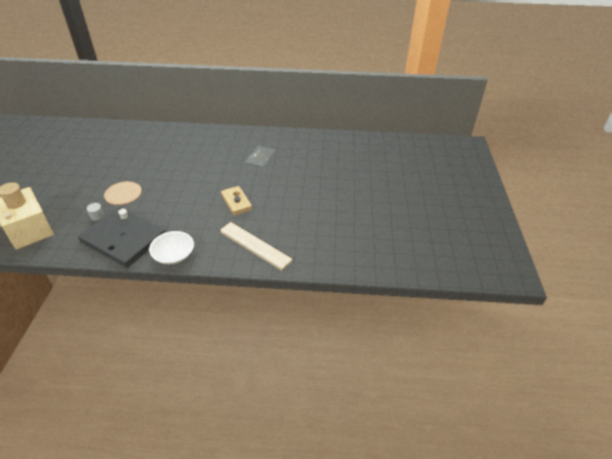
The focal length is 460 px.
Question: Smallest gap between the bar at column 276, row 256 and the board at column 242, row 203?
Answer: Roughly 0.034 meters

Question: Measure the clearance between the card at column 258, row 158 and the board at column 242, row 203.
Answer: Roughly 0.117 meters

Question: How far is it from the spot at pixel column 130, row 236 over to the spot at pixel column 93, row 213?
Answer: Roughly 0.127 meters

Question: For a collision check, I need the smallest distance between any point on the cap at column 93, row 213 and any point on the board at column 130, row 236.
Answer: Roughly 0.023 meters

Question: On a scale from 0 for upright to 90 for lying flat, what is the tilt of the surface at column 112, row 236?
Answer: Roughly 90 deg

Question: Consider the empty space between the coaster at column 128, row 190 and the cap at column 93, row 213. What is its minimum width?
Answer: Roughly 0.034 meters

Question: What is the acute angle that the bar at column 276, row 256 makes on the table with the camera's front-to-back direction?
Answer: Roughly 52 deg

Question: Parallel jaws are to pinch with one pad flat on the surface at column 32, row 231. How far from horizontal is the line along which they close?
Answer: Roughly 0 deg

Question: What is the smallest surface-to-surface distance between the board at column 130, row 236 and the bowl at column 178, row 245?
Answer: Roughly 0.010 meters

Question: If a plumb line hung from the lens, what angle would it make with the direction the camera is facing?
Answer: Roughly 47 deg

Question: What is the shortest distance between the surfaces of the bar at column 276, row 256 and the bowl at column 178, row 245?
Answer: Roughly 0.073 meters

